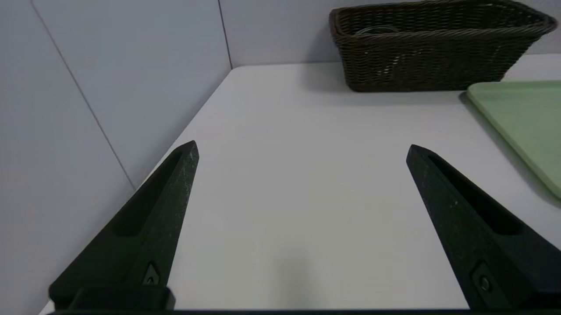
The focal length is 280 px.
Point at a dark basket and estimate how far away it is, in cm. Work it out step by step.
Pixel: (434, 61)
Edge pixels: (337, 47), (533, 42)
Size in the image = sqrt((533 - 337)**2 + (47 - 42)**2) = 196 px
Physical size ~ 26.1 cm
Depth = focal length * physical size / size in the image = 280 * 26.1 / 196 = 37.3 cm
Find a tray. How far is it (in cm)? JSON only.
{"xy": [525, 122], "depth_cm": 35.3}
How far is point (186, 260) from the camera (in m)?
0.246
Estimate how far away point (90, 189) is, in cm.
27.6
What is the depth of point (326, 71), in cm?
56.3
